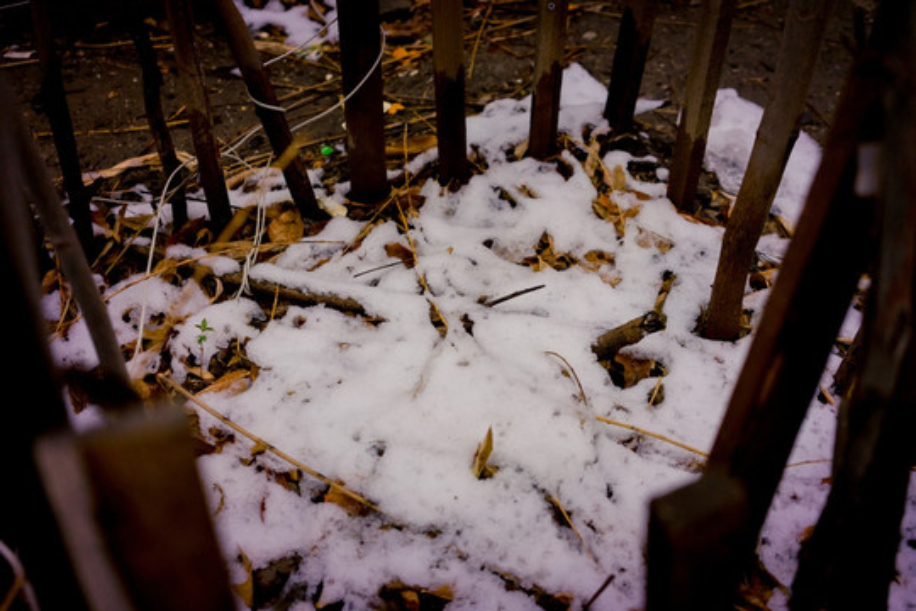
<question>i need the depth for the twig near 267,445</question>
<answer>829 mm</answer>
<question>I want to know how far the wooden stake near 156,111 is from the camera.</question>
<answer>960 mm</answer>
<question>How far is the spot at 357,304 from me, looking through this camera?</question>
<answer>987 mm</answer>
<question>Tell me the distance from the camera to the spot at 535,423.</question>
<answer>845 mm</answer>
<question>Tell me which of the spot at 562,401 and the spot at 809,311 sits nearer to the lens.</question>
<answer>The spot at 809,311</answer>
